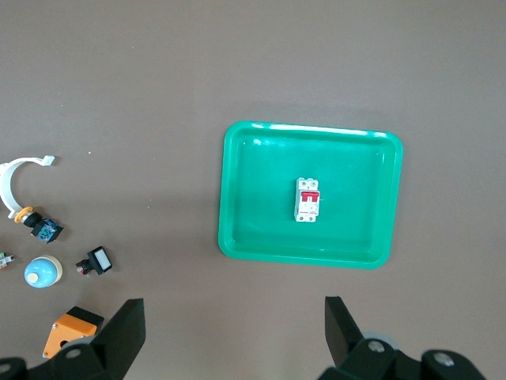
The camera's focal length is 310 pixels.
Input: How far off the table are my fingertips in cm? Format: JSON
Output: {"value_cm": 44.3}
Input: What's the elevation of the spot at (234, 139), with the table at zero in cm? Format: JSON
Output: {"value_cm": 1.5}
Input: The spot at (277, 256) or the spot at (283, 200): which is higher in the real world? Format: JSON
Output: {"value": "spot at (277, 256)"}
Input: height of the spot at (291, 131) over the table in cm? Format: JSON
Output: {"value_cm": 1.8}
